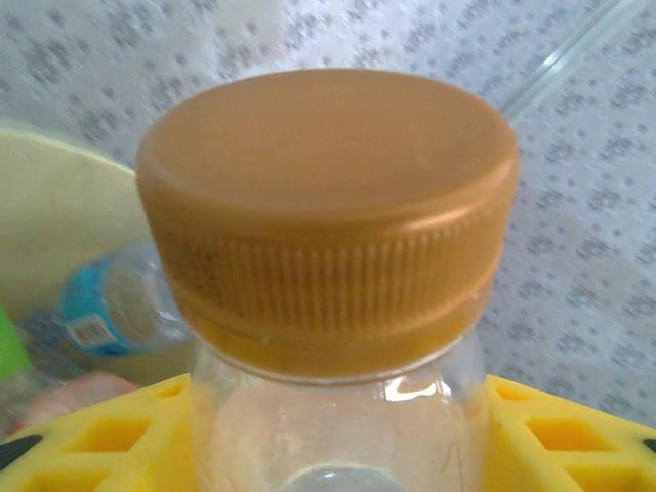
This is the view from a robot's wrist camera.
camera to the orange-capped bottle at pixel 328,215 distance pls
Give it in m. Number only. 0.051
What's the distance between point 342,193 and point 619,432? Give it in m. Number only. 0.059
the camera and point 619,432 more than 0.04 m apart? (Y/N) Y
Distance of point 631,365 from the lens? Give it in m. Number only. 0.656
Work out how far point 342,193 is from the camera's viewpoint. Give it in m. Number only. 0.054
